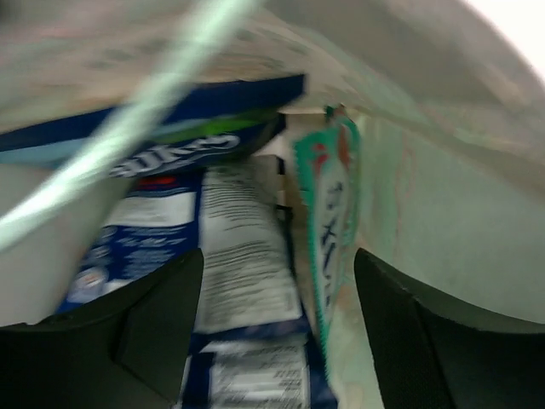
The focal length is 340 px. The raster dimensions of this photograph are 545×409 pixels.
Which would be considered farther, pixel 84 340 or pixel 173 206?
pixel 173 206

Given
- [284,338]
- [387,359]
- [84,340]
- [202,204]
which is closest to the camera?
[84,340]

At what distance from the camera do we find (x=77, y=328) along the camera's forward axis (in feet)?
0.202

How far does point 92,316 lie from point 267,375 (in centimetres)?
11.7

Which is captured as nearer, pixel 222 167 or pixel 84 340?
pixel 84 340

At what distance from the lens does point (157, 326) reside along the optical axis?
0.319 ft

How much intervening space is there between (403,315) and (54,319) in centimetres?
8.6

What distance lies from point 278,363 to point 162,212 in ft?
0.365

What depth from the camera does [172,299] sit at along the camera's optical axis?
11.0 cm

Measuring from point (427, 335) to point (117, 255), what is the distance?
17.1 cm

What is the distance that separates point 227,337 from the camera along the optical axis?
0.174 meters

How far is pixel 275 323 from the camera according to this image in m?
0.173

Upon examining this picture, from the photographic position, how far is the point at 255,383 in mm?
167

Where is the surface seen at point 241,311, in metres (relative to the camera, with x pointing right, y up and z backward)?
(-0.020, -0.053, -0.176)

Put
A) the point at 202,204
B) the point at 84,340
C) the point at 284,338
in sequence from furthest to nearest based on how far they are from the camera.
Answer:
the point at 202,204
the point at 284,338
the point at 84,340

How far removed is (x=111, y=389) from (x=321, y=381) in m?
0.122

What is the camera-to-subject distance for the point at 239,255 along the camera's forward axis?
0.623 ft

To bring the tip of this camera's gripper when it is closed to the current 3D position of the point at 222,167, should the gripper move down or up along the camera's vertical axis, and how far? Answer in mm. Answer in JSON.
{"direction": "up", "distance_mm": 46}

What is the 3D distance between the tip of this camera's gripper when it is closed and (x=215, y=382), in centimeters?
7.8

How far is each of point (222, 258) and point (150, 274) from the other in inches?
3.14

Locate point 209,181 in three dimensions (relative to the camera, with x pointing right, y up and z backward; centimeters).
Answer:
(-4.5, 1.8, -21.5)

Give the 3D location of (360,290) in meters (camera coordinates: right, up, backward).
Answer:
(0.034, -0.034, -0.141)

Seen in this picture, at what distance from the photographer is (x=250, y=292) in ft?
0.591

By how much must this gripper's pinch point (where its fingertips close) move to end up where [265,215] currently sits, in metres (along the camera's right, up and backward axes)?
(-0.007, 0.015, -0.059)

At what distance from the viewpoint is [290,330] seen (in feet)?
0.568

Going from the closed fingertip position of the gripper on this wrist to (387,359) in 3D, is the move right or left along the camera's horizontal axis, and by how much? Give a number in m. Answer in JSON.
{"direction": "right", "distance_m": 0.036}

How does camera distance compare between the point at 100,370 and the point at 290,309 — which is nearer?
the point at 100,370
